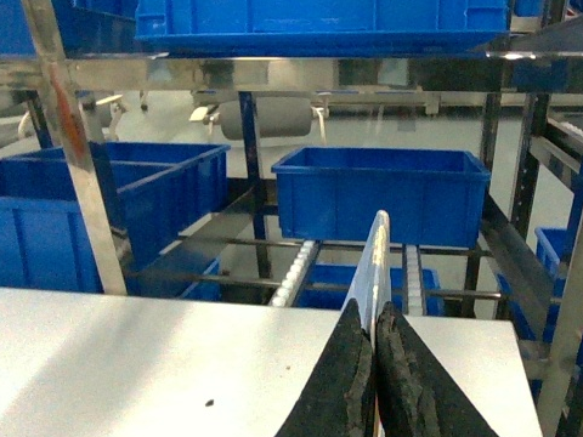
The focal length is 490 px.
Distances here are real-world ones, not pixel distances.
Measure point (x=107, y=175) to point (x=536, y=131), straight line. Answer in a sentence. It's about 97 cm.
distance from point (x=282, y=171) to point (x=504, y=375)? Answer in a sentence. My estimate is 64 cm.
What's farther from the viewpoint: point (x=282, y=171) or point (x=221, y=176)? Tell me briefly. Farther: point (x=221, y=176)
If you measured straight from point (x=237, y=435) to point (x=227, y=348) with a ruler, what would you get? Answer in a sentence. My estimate is 13 cm.
